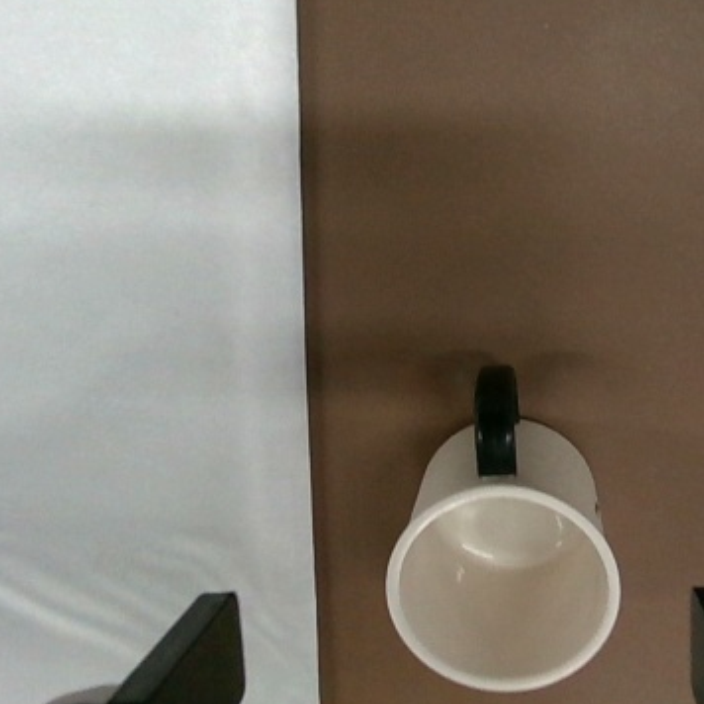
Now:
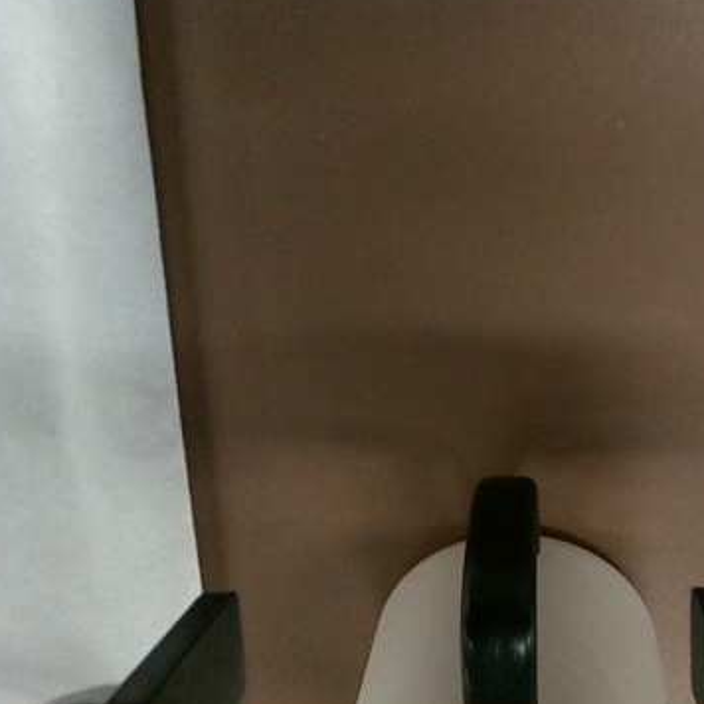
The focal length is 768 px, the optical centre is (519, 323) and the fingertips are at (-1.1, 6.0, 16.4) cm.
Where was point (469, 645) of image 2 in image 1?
[480, 438]
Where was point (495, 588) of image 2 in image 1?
[494, 405]
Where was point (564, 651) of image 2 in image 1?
[533, 459]
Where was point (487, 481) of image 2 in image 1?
[485, 368]
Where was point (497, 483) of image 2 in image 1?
[490, 369]
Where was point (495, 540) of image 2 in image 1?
[491, 391]
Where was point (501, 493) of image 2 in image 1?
[493, 372]
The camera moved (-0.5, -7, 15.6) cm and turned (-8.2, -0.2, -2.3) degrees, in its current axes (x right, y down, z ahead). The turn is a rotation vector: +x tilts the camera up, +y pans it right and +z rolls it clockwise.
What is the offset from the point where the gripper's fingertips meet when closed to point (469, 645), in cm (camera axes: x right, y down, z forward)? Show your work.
Same point in image 1: (480, 438)
Lens distortion: small
With the camera's turn undone = (480, 438) rotated by (8.2, 0.2, 2.3) degrees = (481, 326)
Shift in y = 326 − 645 = -319 px
Pixels from centre = 326 − 323 = 3 px
Depth = (focal length × move down − pixels from centre × move ahead) / shift = (768 × (-7) − 3 × 15.6) / (-319) = (-5376 − 46.8) / (-319) = -5422.8 / (-319) = 17.0 cm
Right of the camera = (x − centre x) × depth / focal length = (469 − 519) × 17.0 / 768 = -1.1 cm
Down from the camera = (y − centre y) × depth / focal length = (645 − 323) × 17.0 / 768 = 7.1 cm
From the fingertips = (right, down, depth) − fingertips = (-1.1, 7.1, 17.0) − (-1.1, 6.0, 16.4) = (0.0, 1.1, 0.6) cm
If I closed now, would that point be between the fingertips? maybe
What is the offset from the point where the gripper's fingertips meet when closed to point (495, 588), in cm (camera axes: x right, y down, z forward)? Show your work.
Same point in image 1: (494, 405)
Lens distortion: small
With the camera's turn undone = (494, 405) rotated by (8.2, 0.2, 2.3) degrees = (496, 294)
Shift in y = 294 − 588 = -294 px
Pixels from centre = 294 − 323 = -29 px
Depth = (focal length × move down − pixels from centre × move ahead) / shift = (768 × (-7) − (-29) × 15.6) / (-294) = (-5376 − (-452.4)) / (-294) = -4923.6 / (-294) = 16.7 cm
Right of the camera = (x − centre x) × depth / focal length = (495 − 519) × 16.7 / 768 = -0.5 cm
Down from the camera = (y − centre y) × depth / focal length = (588 − 323) × 16.7 / 768 = 5.8 cm
From the fingertips = (right, down, depth) − fingertips = (-0.5, 5.8, 16.7) − (-1.1, 6.0, 16.4) = (0.6, -0.2, 0.3) cm
If I closed now, would that point be between the fingertips? yes
